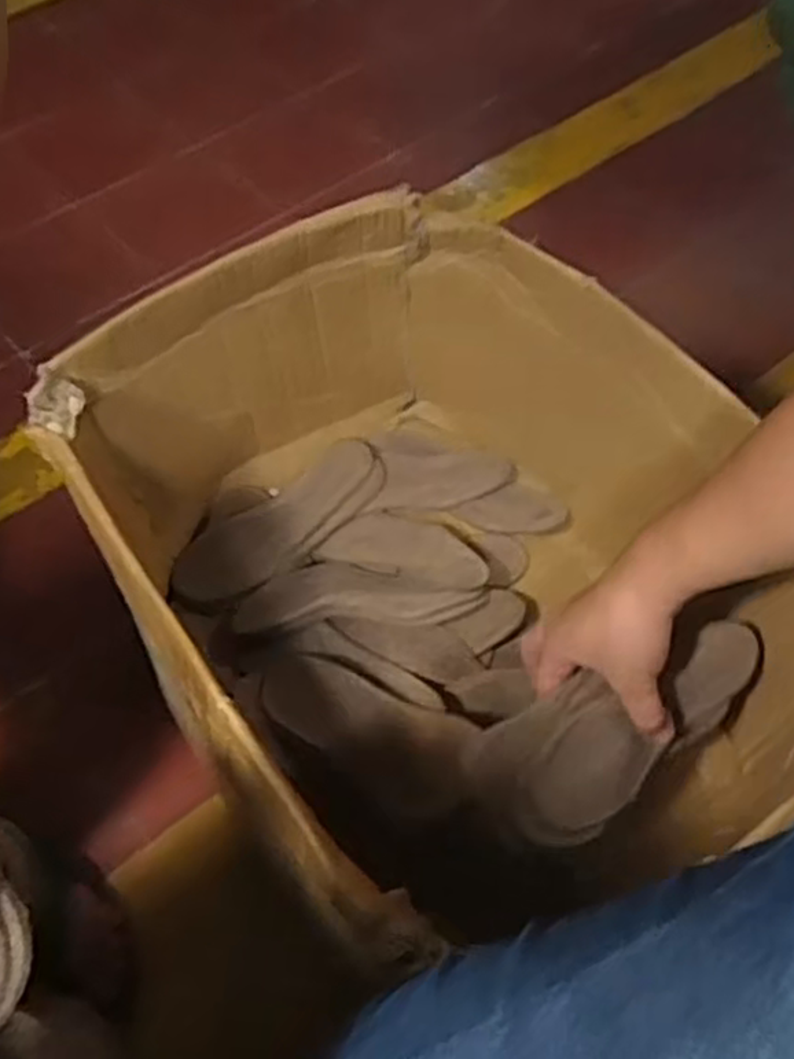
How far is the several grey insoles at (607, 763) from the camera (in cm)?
70.8
